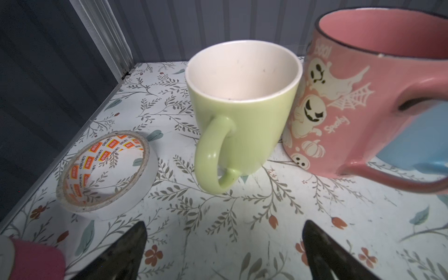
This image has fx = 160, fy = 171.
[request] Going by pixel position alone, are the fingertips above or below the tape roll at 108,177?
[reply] below
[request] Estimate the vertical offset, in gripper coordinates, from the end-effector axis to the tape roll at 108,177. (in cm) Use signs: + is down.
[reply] 3.0
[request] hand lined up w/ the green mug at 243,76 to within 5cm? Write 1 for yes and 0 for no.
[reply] 0
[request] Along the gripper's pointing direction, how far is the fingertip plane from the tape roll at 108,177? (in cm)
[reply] 8.5
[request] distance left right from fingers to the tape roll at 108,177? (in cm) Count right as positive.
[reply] -13.3
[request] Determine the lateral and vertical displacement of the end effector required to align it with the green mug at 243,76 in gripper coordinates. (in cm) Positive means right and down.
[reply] (2.0, -7.2)
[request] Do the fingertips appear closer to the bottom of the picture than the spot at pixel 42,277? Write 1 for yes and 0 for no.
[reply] 0
